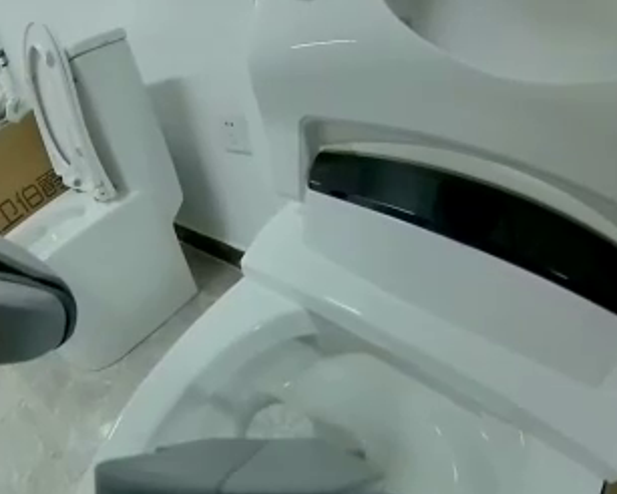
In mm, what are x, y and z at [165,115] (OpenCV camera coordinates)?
(-362, -368, 765)

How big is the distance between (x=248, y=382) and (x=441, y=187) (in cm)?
28.2

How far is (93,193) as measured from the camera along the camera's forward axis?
60.6cm

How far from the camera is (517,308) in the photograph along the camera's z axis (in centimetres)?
20.1

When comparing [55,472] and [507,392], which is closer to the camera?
[507,392]

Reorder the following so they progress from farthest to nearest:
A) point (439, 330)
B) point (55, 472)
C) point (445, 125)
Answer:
point (55, 472), point (439, 330), point (445, 125)

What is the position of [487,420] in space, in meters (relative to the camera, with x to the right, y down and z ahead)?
(0.174, 0.149, 0.233)

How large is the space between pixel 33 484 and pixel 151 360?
0.498 metres

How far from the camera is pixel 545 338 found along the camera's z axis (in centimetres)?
19.2

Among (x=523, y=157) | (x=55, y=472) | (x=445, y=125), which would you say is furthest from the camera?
(x=55, y=472)

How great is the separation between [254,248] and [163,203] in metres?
0.486

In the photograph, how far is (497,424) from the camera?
221 mm

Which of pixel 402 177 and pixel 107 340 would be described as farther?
pixel 107 340

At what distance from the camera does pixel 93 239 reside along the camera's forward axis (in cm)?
58.8

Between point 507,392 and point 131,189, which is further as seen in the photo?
point 131,189

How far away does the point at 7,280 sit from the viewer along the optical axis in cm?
7.2

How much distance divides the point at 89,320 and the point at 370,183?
2.436 ft

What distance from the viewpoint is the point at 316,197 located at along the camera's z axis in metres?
0.292

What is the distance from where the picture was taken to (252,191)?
74.7 centimetres

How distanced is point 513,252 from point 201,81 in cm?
66.7

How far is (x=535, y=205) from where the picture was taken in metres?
0.201

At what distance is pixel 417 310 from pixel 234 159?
1.959 ft

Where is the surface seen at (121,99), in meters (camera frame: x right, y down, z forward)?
(-0.363, -0.324, 0.557)
